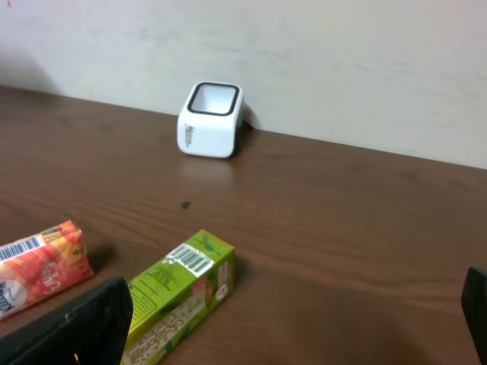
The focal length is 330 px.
Prompt: Check whether the white scanner near <210, 113> lies right of the TCP.
Response: No

Prompt: What is the Euclidean distance from the gripper fingertips to the green box near <182, 288>? In centimetres, please. Digits only.
Response: 15.1

Prompt: How far does the hand have to reach forward to get level with the white scanner near <210, 113>? In centimetres, please. Digits only.
Response: 41.1

